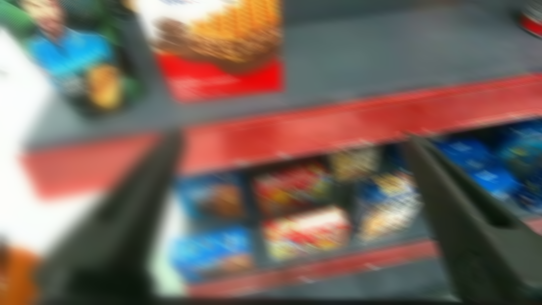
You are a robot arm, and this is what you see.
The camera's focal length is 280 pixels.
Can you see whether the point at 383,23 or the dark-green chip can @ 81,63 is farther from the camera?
The point at 383,23
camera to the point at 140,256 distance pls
0.084 m
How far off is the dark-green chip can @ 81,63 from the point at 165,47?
0.060 m
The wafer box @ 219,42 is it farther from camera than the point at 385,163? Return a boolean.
False
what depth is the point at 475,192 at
0.088 m
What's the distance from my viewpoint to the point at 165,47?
0.203 m
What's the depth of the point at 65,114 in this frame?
0.242 m
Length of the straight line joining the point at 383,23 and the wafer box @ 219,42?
0.213 m
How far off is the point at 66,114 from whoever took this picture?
0.242 m
